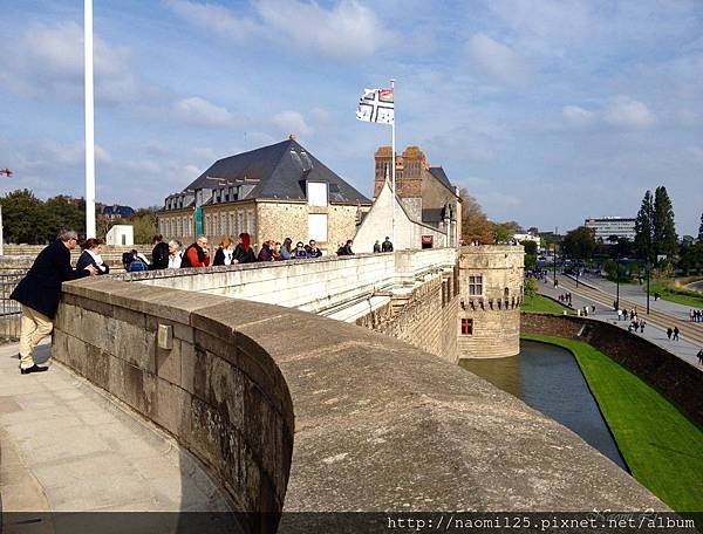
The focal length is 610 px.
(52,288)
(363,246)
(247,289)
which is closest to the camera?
(52,288)

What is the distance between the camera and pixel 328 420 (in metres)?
2.29

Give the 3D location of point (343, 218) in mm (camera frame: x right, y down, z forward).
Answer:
(-636, -4063, 51281)

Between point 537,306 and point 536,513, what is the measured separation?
72.3 meters

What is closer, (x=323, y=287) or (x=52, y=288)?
(x=52, y=288)

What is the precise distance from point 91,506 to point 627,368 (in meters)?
47.1

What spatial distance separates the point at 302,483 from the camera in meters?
1.82

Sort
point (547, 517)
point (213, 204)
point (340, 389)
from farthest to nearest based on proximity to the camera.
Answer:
point (213, 204)
point (340, 389)
point (547, 517)

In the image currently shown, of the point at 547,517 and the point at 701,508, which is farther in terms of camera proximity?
the point at 701,508

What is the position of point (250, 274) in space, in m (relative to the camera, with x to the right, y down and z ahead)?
(-1.73, 0.13, 10.48)

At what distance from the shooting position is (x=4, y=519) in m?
3.65

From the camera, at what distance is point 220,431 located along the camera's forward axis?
421 cm

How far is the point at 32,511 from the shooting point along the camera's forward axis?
12.4ft

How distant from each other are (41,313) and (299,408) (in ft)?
20.2

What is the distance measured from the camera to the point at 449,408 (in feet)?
7.57

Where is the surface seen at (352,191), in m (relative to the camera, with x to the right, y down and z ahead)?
(0.05, -6.59, 53.50)

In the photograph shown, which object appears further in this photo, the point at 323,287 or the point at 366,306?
the point at 366,306

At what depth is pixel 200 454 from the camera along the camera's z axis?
14.9 ft

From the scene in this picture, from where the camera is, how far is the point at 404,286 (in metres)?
22.6

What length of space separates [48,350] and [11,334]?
2.71 metres

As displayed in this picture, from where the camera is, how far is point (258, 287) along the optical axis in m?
10.8

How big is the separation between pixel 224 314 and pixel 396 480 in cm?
291

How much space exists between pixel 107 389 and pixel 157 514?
2.84 m
